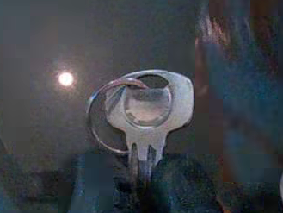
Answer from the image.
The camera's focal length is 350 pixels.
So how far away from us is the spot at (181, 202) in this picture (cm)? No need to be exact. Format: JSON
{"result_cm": 7}
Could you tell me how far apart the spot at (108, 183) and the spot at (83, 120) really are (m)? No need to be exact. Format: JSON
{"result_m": 0.04}
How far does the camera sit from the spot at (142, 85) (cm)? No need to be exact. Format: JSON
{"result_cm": 11}
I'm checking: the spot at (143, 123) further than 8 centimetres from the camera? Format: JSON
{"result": true}
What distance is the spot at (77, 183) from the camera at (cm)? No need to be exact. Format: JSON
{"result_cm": 8}
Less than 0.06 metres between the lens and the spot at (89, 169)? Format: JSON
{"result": false}
